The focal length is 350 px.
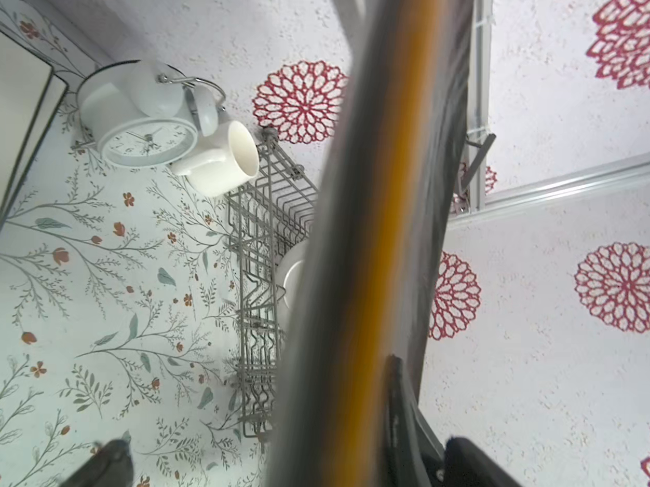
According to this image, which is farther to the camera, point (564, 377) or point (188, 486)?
point (564, 377)

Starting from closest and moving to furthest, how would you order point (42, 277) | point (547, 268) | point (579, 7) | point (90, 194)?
1. point (42, 277)
2. point (90, 194)
3. point (579, 7)
4. point (547, 268)

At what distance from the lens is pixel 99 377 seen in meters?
0.307

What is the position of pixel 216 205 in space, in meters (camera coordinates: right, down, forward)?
(-0.168, -0.054, 0.524)

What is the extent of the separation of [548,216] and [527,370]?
325 mm

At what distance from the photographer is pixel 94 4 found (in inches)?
14.92

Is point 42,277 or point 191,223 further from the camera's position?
point 191,223

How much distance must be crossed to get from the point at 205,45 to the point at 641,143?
0.777 meters

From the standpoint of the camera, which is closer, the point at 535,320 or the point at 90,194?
the point at 90,194

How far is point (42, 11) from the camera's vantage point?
0.344 metres

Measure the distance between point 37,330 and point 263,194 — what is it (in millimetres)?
438

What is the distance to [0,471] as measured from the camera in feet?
0.742

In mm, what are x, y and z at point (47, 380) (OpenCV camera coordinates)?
(-229, 107, 266)

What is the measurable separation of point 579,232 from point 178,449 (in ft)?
2.816

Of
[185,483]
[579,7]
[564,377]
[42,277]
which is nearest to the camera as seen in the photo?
[42,277]

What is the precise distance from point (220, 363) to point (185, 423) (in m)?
0.088

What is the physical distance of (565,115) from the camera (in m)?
0.610

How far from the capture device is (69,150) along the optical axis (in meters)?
0.323

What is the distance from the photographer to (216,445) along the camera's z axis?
0.430m

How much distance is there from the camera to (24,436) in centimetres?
24.4

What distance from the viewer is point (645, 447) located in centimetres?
64.6

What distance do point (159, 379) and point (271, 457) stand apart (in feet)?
1.130

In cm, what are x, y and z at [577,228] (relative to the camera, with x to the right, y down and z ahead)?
(54.1, -2.7, 79.7)
